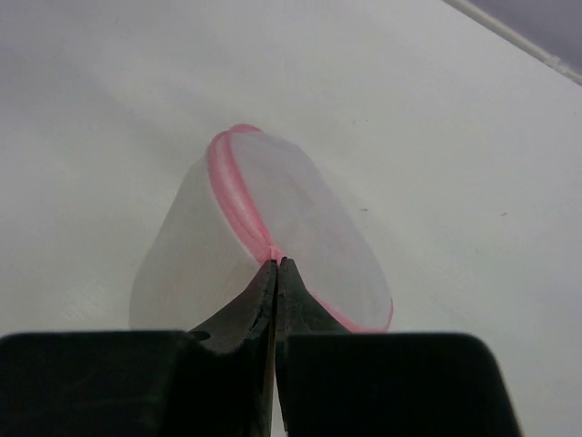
Please tell me the depth of the spot located at <238, 205> as seen from the camera. In millimeters, please.
363
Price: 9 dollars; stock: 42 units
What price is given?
The price given is 9 dollars.
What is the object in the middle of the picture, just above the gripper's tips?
It is a translucent, whitish pouch-like item with pink trim.
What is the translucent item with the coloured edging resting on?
It is resting on a plain white surface.
What distance separates pixel <75, 140> from the camera? In millimeters, please.
379
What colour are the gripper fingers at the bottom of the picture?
The gripper fingers are black.
